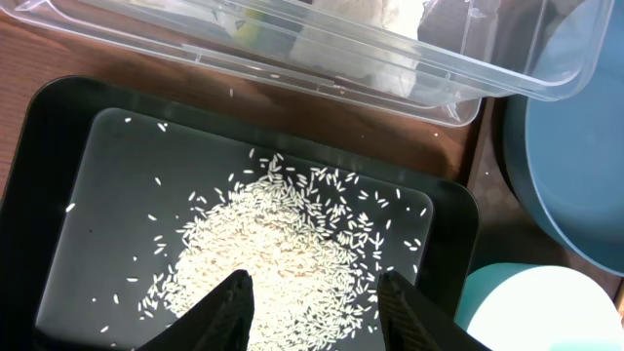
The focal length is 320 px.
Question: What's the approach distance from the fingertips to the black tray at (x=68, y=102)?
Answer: ~11.2 cm.

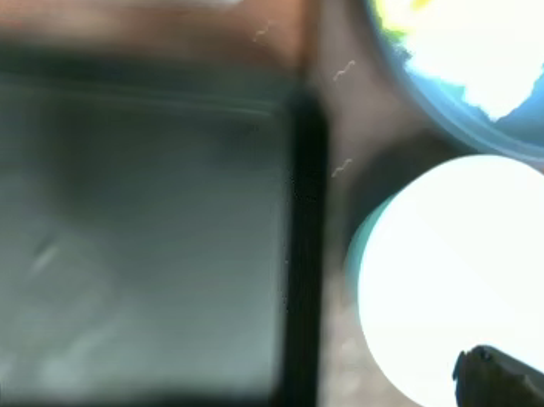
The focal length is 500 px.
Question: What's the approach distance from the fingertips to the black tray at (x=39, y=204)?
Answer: ~15.0 cm.

